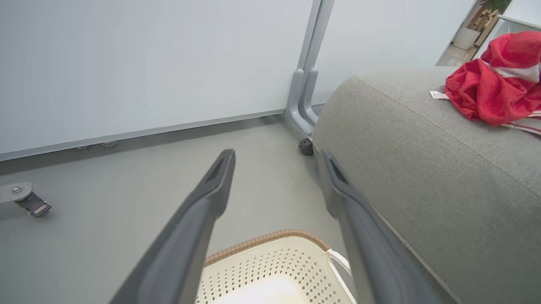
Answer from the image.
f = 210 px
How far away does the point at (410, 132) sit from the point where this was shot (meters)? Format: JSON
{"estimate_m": 0.374}
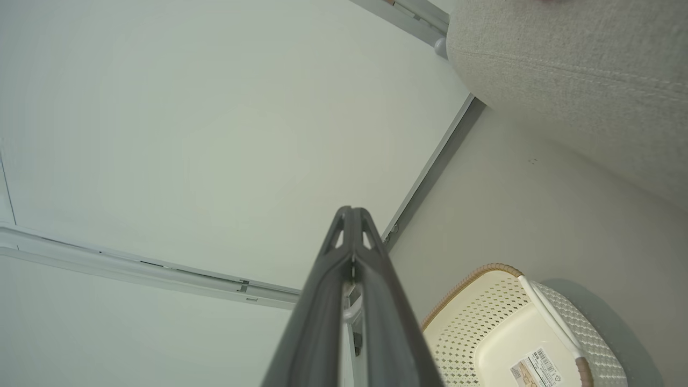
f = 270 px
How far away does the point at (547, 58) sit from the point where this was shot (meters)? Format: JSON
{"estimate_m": 0.223}
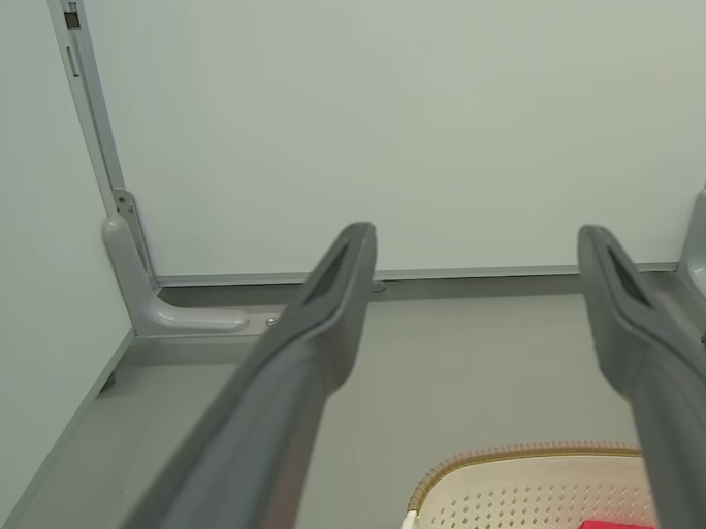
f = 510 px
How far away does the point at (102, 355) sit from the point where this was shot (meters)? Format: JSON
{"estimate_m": 0.728}
